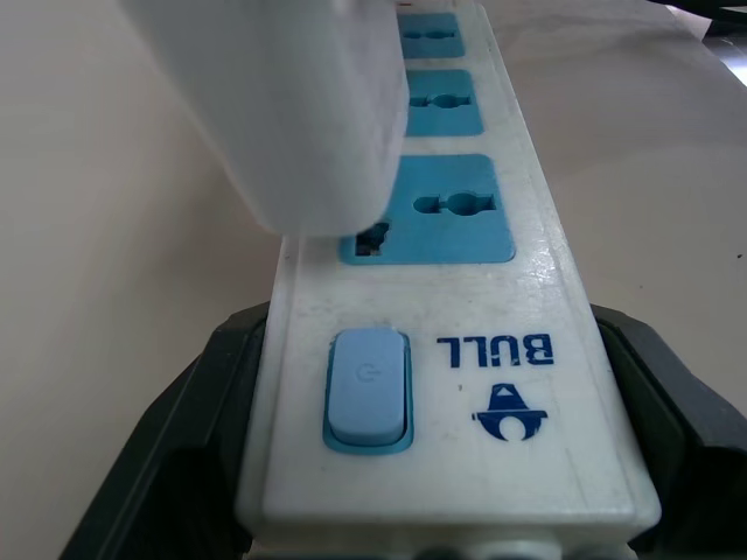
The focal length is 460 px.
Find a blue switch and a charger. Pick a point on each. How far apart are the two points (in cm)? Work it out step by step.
Blue switch: pixel (365, 389), depth ≈ 6.5 cm
Charger: pixel (292, 105), depth ≈ 5.6 cm
Gap in the image plane ≈ 3.8 cm
Depth gap = 6.5 − 5.6 = 0.9 cm
Distance = √(gap in the image plane² + depth gap²) = √(3.8² + 0.9²) = 3.9 cm
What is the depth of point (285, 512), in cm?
5.8
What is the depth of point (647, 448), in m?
0.063
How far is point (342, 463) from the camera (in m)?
0.061
